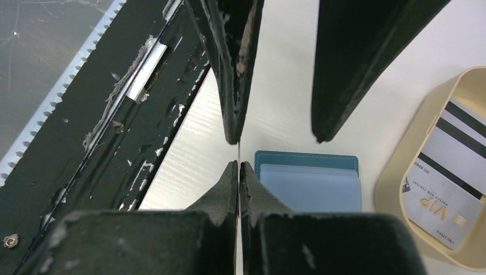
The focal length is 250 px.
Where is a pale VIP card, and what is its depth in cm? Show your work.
Pixel: (442, 208)
Opposite edges: (420, 226), (452, 182)
Apparent size = √((452 - 420)² + (226 - 182)²) = 54 px
Physical size ≈ 5.4 cm
Depth = focal length × physical size / apparent size = 250 × 5.4 / 54 = 25.0 cm
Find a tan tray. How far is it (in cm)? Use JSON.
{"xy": [465, 87], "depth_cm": 26.0}
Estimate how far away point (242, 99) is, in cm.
9.1
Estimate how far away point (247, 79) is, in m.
0.084
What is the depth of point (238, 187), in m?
0.103
